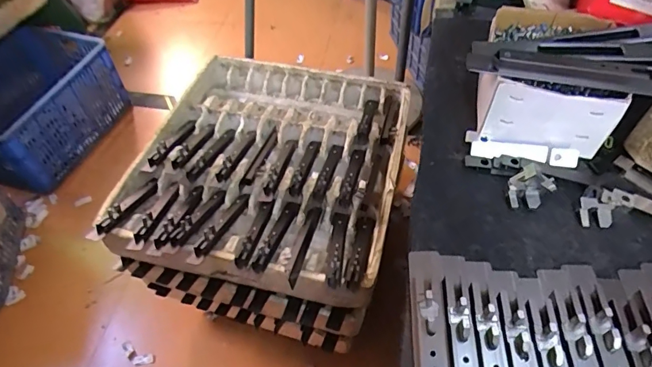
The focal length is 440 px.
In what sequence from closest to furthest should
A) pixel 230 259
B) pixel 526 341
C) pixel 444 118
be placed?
pixel 526 341, pixel 444 118, pixel 230 259

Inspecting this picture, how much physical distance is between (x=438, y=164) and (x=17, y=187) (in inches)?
58.25

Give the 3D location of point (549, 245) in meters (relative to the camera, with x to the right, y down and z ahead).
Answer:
(0.200, 0.055, 0.392)

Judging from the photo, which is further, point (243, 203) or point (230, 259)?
point (243, 203)

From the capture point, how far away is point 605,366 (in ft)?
1.014

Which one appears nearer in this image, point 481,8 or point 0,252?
point 481,8

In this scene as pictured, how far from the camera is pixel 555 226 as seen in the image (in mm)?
404

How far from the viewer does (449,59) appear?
1.768ft

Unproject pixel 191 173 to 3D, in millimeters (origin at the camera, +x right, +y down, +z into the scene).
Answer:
(-259, -19, 840)

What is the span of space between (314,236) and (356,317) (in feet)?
0.540

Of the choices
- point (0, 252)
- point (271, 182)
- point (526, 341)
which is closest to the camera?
point (526, 341)

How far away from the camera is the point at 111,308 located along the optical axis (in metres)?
1.218

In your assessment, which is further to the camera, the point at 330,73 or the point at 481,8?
the point at 330,73

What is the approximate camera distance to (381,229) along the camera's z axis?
76.2cm

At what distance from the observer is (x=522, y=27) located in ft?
1.620

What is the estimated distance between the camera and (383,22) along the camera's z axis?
1.786 m

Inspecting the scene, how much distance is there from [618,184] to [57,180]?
1549 millimetres

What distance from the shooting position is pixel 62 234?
1.359m

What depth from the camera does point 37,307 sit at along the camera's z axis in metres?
1.220

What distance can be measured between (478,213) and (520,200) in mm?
41

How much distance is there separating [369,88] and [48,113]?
3.610 feet

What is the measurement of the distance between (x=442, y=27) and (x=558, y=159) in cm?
25.6

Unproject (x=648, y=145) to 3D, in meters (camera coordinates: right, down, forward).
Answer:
(0.306, -0.036, 0.416)
